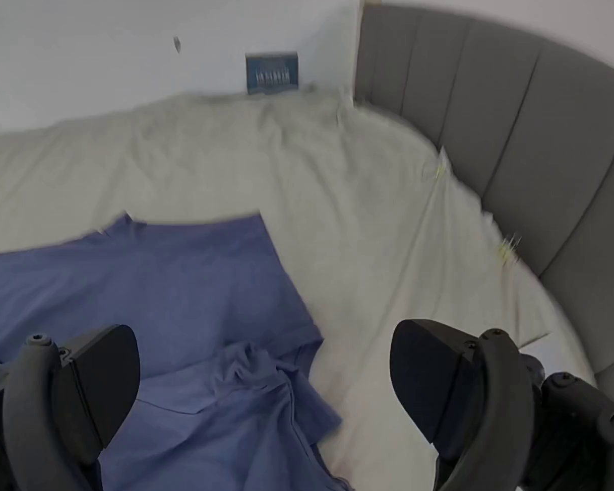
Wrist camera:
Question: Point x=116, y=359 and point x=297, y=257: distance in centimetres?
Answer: 32 centimeters

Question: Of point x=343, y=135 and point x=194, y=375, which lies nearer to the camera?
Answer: Point x=194, y=375

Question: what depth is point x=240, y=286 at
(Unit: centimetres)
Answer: 35 centimeters

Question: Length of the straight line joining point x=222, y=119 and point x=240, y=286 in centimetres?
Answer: 56 centimeters

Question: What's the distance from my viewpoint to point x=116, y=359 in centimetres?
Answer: 8 centimeters

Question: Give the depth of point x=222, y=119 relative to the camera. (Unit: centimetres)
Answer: 71 centimeters

